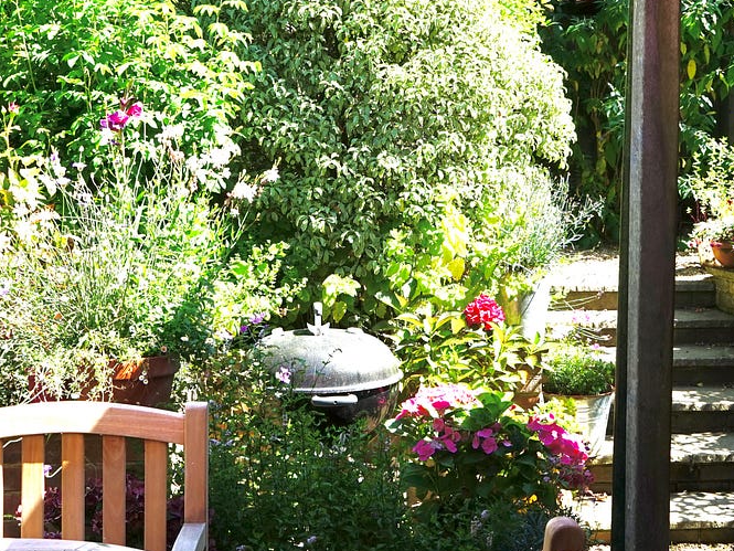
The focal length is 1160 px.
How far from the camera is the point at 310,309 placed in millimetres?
6449

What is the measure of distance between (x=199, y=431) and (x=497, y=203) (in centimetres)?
457

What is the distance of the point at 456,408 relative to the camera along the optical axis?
3.51 metres

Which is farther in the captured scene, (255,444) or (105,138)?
(105,138)

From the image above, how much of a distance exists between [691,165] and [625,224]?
213 inches

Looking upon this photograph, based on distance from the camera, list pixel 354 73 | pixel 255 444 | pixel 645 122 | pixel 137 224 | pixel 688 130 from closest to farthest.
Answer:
1. pixel 645 122
2. pixel 255 444
3. pixel 137 224
4. pixel 354 73
5. pixel 688 130

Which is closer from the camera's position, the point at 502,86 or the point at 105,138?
the point at 105,138

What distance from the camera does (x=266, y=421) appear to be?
378 cm

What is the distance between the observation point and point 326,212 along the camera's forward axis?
20.7ft

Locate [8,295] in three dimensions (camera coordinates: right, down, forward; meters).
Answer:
(-1.23, 0.07, 3.93)

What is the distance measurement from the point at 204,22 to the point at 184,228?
2091mm

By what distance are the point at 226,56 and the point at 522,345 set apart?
79.7 inches

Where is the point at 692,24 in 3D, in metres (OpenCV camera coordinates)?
(2.13, -1.64, 7.78)

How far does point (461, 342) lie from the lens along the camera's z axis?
225 inches

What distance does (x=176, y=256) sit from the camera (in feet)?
14.4

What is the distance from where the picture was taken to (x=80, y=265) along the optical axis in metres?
4.07

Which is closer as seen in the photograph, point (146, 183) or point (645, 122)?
point (645, 122)

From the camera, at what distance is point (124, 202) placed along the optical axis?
4.46 m

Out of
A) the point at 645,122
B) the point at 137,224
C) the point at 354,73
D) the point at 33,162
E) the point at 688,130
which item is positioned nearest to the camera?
the point at 645,122

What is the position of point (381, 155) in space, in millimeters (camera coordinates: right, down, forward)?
(75, -655, 6358)

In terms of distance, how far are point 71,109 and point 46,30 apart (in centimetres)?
37

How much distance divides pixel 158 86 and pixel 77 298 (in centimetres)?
154

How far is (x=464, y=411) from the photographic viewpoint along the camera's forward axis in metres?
3.44
